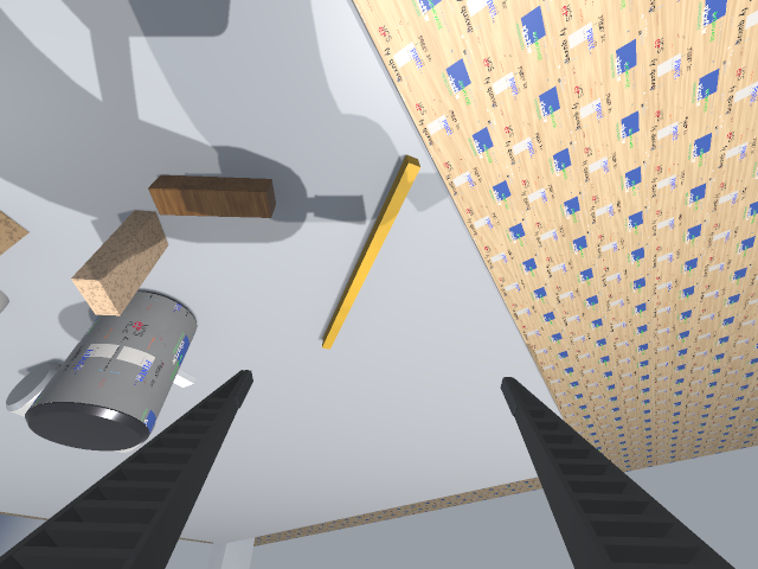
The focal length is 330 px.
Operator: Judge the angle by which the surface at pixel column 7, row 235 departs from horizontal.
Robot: 90 deg
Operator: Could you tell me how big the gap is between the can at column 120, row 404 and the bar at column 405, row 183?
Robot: 12.2 cm
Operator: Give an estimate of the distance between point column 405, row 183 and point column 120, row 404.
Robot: 24.5 cm
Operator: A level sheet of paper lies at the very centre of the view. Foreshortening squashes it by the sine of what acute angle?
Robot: 46 deg
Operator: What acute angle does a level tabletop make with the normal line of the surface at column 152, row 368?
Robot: 0 deg
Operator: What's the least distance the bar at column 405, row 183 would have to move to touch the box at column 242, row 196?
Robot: 7.3 cm
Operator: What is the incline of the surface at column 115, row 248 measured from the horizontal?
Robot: 90 deg
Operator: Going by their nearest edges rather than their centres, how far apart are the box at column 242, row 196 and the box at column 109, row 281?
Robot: 1.7 cm
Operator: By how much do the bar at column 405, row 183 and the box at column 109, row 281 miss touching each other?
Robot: 14.5 cm
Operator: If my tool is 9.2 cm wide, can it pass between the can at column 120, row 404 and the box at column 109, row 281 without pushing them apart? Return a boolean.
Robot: false
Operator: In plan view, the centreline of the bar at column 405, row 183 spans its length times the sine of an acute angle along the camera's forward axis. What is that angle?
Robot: 68 deg
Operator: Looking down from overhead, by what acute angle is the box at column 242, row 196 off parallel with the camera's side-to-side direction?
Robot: 4 deg
